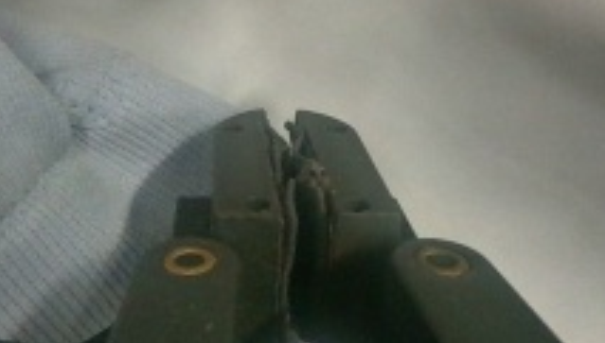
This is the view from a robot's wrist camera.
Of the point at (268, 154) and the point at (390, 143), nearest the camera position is the point at (268, 154).
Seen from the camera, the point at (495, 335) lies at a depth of 6 centimeters.
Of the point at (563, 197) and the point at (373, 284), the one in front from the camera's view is the point at (373, 284).
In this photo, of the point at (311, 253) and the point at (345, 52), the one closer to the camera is the point at (311, 253).
